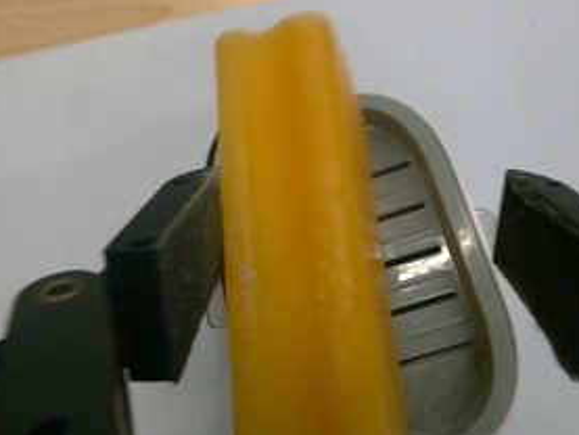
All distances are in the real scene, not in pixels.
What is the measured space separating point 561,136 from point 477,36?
6.8 cm

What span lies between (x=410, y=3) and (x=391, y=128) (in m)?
0.114

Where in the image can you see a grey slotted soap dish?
(454, 306)

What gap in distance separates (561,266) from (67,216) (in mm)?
186

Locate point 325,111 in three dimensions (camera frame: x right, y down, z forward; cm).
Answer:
(0.8, -2.3, 9.9)

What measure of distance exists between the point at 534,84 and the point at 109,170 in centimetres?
20.9

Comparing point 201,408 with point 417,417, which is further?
point 201,408

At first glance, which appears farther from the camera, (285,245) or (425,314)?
(425,314)

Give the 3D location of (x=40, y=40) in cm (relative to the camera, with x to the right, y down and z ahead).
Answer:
(-12.2, -8.8, 23.3)

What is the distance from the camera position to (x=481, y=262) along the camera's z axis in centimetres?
14.1

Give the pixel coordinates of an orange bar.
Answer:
(302,252)

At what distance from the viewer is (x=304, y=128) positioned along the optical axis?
99 millimetres

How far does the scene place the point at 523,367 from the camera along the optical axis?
179mm

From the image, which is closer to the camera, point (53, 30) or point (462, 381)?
point (462, 381)

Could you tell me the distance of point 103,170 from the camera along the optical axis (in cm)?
20.4

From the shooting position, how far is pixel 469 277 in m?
0.142

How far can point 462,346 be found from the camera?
14.3 cm

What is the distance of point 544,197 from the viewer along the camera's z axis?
0.088 m

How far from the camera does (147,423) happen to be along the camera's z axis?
17.5cm
